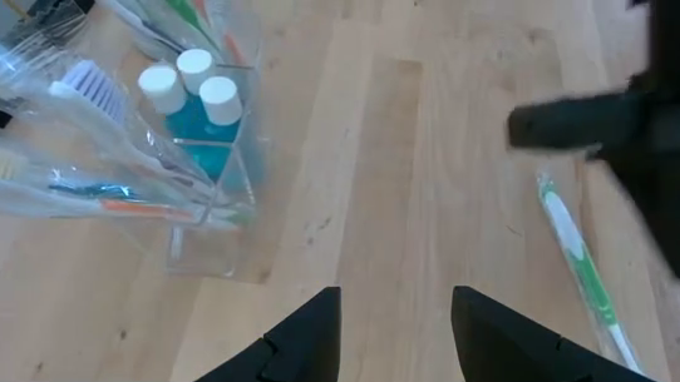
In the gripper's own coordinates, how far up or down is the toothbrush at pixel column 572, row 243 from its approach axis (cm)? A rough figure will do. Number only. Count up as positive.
-6

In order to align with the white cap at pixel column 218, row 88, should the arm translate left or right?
left

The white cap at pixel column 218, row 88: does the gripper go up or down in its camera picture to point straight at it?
up

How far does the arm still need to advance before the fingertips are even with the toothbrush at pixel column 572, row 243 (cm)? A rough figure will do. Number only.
19

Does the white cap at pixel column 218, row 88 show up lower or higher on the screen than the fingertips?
higher

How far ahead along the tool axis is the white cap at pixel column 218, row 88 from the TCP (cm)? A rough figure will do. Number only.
16

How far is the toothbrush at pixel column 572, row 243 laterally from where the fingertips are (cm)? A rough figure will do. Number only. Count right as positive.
16

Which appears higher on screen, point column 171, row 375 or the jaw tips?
the jaw tips

